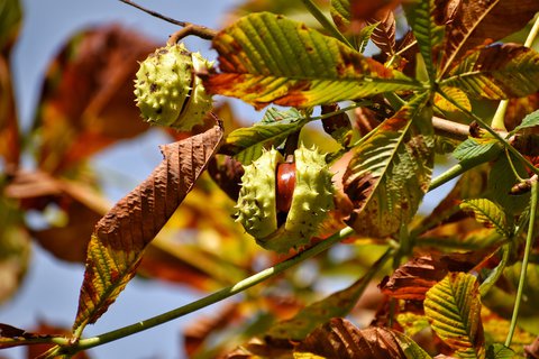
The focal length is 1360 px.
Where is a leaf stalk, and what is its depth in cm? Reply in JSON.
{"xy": [207, 298], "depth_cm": 68.3}
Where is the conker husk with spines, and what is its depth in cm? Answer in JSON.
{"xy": [300, 204], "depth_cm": 69.6}
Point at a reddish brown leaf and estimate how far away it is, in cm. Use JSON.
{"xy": [138, 222], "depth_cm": 71.0}
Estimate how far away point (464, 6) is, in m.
0.654
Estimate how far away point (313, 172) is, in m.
0.697
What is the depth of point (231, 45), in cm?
62.4
